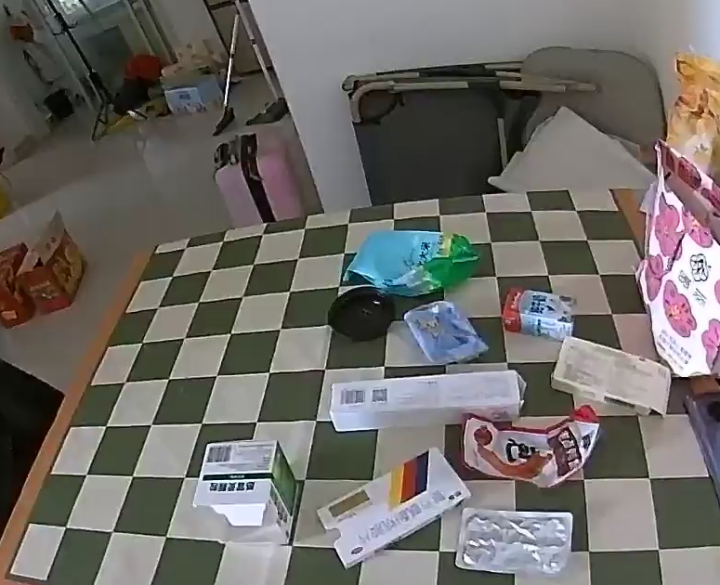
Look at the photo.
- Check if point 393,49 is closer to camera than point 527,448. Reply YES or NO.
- NO
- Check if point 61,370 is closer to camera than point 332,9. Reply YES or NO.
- NO
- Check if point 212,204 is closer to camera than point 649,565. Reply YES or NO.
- NO
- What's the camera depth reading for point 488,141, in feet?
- It's roughly 5 ft from the lens.
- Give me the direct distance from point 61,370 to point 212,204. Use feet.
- My estimate is 3 ft.
